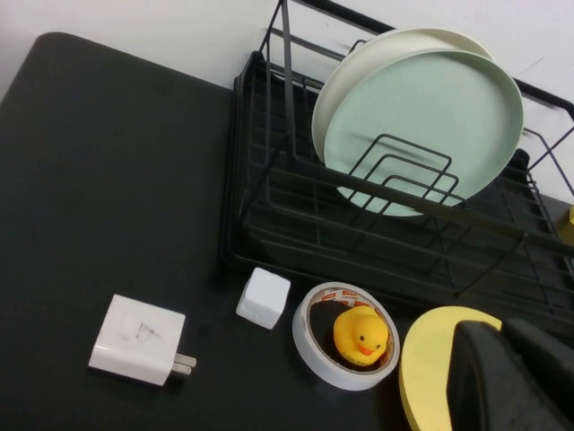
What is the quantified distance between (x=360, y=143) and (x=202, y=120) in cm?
18.5

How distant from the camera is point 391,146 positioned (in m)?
0.55

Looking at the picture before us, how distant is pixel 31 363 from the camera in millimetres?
358

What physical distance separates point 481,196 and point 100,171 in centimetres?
46.0

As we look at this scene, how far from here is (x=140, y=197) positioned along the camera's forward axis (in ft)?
1.62

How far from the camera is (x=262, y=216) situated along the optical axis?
1.673ft

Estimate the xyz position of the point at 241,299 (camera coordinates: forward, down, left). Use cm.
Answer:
(44.3, 6.3, 3.5)

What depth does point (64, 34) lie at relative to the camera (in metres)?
0.61

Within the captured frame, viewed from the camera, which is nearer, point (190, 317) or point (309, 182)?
point (190, 317)

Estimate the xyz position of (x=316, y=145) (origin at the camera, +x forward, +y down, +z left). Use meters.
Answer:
(0.551, -0.079, -0.033)

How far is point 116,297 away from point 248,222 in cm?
13.7

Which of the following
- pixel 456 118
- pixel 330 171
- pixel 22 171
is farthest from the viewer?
pixel 456 118

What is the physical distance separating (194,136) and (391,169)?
0.700ft

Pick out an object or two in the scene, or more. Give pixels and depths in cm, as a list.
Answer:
- rack (295, 206): 54.4 cm

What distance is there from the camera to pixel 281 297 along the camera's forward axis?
17.48 inches

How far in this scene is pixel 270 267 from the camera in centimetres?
47.7

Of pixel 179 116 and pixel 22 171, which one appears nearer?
pixel 22 171

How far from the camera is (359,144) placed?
546 millimetres
